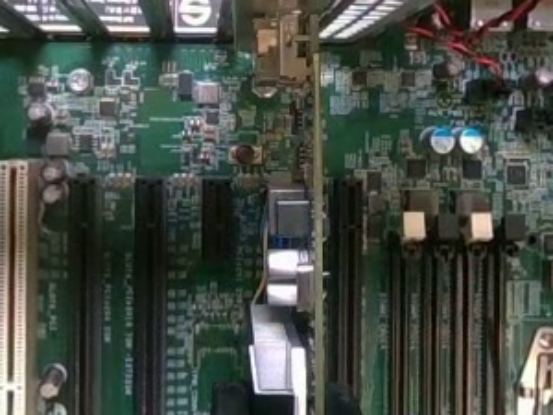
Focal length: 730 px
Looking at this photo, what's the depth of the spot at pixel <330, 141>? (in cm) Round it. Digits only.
24
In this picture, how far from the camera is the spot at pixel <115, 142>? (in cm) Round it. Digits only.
23
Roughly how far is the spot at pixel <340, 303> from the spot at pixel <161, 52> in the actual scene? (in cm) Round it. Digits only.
10
